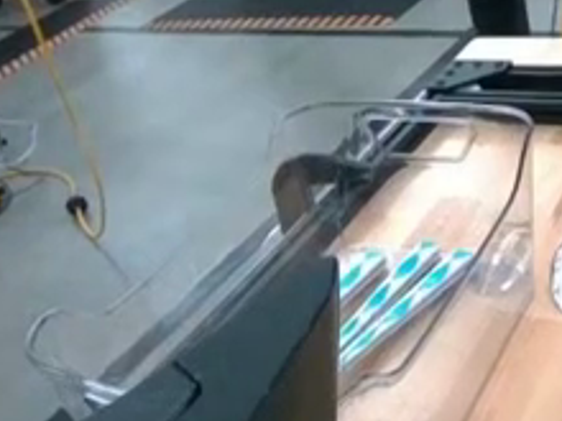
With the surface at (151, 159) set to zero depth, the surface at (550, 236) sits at -245 cm.
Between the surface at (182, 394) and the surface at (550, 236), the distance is 49 cm.
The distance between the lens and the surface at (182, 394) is 7 cm.
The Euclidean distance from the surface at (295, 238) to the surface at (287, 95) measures 262 cm.
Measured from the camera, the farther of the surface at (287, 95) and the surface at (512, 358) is the surface at (287, 95).
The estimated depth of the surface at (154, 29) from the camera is 428 cm.
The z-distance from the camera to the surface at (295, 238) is 58 cm.
